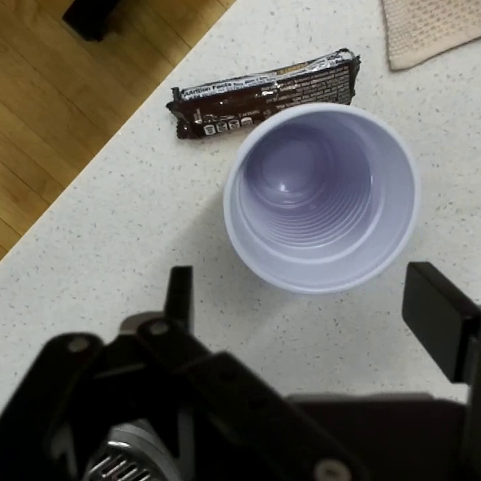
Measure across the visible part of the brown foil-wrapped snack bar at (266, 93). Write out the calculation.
Actual size ≈ 12.2 cm
Endpoints: (175, 115), (357, 73)
Apparent size = √((357 − 175)² + (115 − 73)²) = 187 px
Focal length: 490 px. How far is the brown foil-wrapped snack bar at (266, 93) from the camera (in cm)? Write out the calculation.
Depth = focal length × actual size ÷ apparent size = 490 × 12.2 ÷ 187 = 32.0 cm
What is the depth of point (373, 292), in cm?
38.7
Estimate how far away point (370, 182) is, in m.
0.270
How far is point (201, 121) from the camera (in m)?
0.328
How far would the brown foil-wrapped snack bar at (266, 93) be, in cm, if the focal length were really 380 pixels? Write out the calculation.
Depth = focal length × actual size ÷ apparent size = 380 × 12.2 ÷ 187 = 24.8 cm
